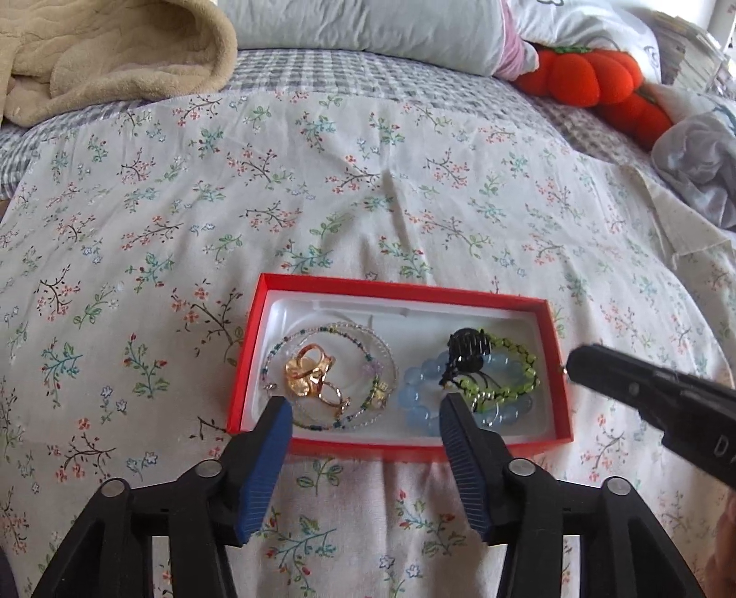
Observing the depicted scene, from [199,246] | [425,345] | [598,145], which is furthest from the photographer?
[598,145]

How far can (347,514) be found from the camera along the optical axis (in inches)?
6.79

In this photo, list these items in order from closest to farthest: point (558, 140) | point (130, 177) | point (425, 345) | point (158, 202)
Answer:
point (425, 345), point (158, 202), point (130, 177), point (558, 140)

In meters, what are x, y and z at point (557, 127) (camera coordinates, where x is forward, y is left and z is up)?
(0.540, -0.385, 0.372)

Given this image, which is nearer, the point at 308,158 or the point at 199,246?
the point at 199,246

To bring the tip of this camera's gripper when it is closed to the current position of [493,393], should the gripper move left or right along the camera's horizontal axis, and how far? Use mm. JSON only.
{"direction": "right", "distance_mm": 69}

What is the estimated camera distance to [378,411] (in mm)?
173

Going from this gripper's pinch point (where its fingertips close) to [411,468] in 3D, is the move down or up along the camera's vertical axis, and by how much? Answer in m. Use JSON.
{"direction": "down", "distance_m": 0.063}

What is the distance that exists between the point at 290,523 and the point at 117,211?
13.03 inches

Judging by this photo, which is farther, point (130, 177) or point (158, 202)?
point (130, 177)

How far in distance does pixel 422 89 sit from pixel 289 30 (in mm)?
296

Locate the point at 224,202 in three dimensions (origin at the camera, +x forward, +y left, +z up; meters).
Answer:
(0.304, 0.143, 0.106)

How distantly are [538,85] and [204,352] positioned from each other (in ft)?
2.679

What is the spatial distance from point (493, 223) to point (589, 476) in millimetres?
256

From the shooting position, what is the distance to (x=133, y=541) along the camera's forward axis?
47 mm

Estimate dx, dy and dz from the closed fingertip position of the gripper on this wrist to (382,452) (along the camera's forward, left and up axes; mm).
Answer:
(24, -7, -35)

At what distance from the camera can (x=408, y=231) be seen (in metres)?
0.292

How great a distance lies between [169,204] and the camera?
290mm

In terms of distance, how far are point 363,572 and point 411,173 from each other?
37.7 centimetres

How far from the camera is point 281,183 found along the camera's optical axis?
1.102 feet

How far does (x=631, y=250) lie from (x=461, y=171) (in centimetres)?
26.4

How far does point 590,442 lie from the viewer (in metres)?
0.203

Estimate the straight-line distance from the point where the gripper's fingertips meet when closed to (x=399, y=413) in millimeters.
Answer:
48

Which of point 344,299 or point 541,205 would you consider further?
point 541,205

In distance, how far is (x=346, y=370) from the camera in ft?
0.609

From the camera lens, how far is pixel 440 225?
0.307 meters

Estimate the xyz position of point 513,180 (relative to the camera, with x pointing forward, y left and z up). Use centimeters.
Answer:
(38.0, -18.3, 16.3)
